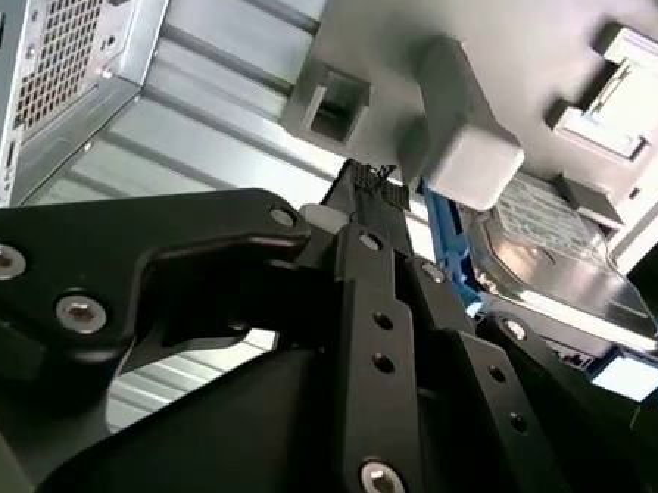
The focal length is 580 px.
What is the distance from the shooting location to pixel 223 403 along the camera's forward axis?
0.244ft

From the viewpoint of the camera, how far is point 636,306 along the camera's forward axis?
26.2 cm

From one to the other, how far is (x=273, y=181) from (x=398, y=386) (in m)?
0.31

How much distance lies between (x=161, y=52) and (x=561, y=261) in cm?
24.7

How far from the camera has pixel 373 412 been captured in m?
0.07

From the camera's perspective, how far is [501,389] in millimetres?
90

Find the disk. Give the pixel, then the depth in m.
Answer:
(555, 261), 0.265 m

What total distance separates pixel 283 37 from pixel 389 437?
296 mm

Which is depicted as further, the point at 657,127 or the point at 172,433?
the point at 657,127

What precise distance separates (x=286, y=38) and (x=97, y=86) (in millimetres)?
106

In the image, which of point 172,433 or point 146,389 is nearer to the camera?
point 172,433

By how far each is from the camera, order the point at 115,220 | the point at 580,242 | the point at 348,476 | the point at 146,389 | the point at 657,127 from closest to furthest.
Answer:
1. the point at 348,476
2. the point at 115,220
3. the point at 580,242
4. the point at 657,127
5. the point at 146,389

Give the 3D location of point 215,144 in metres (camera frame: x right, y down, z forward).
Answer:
(-0.071, -0.064, 0.366)

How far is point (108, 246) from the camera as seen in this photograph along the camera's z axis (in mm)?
83

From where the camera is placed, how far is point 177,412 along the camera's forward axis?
70 mm

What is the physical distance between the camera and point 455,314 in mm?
118

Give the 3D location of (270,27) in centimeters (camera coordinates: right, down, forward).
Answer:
(-3.3, -12.3, 32.6)

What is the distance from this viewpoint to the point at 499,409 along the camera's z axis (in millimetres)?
85
